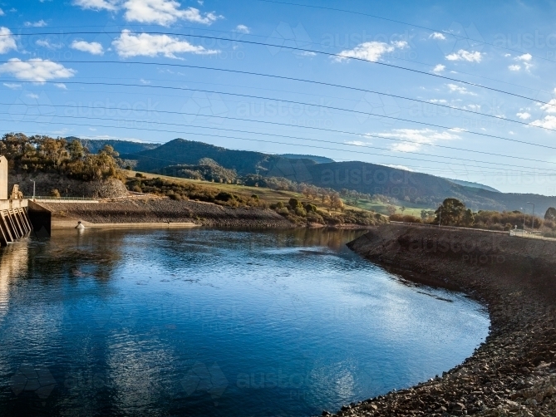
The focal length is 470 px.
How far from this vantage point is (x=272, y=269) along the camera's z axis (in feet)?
149

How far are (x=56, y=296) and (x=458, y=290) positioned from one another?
2968 cm

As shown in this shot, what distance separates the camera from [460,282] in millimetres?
41979

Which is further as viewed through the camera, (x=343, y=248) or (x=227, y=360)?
(x=343, y=248)

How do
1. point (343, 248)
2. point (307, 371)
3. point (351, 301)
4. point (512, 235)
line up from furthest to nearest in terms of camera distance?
point (343, 248) > point (512, 235) > point (351, 301) > point (307, 371)

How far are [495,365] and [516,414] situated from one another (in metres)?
7.79

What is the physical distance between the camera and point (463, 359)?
816 inches

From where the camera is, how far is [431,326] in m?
26.4

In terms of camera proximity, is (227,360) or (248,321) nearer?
(227,360)

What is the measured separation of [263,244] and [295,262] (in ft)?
65.7

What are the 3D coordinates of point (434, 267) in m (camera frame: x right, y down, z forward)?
(15.92, 6.01, 49.63)

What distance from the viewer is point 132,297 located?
29.1 m

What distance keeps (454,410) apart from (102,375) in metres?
11.1

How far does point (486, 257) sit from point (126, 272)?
109ft

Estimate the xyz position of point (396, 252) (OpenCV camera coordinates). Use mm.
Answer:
(14619, 5518, 59696)

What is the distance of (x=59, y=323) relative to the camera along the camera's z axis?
2213 centimetres

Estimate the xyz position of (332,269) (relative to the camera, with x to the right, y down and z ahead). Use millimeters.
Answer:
(5439, 6134, 47937)

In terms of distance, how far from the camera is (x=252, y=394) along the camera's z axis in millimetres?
15475

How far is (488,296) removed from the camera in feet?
116

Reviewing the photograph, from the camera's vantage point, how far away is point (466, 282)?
41.5 metres

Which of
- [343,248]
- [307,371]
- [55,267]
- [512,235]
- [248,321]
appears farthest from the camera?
[343,248]

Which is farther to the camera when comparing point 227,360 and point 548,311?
point 548,311

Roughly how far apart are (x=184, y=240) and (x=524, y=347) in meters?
55.6
